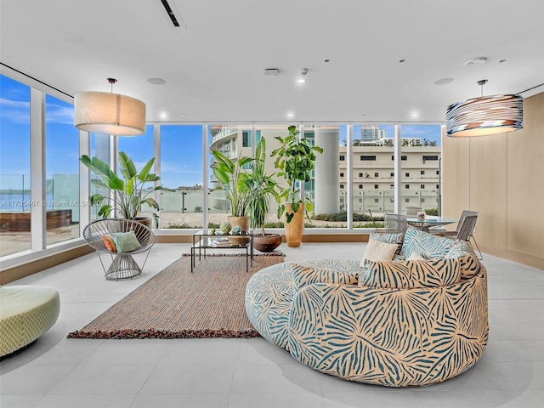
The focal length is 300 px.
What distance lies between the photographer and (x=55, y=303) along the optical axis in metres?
2.46

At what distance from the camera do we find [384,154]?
7316 mm

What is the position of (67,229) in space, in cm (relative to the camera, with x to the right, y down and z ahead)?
(-382, 47, 559)

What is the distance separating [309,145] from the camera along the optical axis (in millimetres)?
7266

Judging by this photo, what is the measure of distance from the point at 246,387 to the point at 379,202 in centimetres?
629

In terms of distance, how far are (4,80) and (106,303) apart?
3.57 meters

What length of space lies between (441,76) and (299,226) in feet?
12.3

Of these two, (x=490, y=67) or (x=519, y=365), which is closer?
(x=519, y=365)

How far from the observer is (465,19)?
2.81m

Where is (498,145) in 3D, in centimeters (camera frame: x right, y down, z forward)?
(407, -105, 538)

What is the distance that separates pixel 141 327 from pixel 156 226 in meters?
4.69

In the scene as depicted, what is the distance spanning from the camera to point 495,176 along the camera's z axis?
5449mm

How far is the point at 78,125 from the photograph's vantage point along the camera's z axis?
12.5 ft

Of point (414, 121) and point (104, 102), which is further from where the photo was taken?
point (414, 121)

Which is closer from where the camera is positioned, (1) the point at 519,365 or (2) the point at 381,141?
(1) the point at 519,365

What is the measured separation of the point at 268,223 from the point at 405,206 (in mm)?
3366

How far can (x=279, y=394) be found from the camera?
1775 millimetres

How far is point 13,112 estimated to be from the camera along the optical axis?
4.35 meters

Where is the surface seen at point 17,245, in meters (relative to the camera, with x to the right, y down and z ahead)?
(-3.79, 0.61, 4.46)

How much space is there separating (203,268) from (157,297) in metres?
1.38

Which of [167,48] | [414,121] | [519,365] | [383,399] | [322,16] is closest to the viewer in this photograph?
[383,399]

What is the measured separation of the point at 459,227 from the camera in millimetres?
4957

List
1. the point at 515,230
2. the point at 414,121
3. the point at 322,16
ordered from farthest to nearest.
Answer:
the point at 414,121
the point at 515,230
the point at 322,16
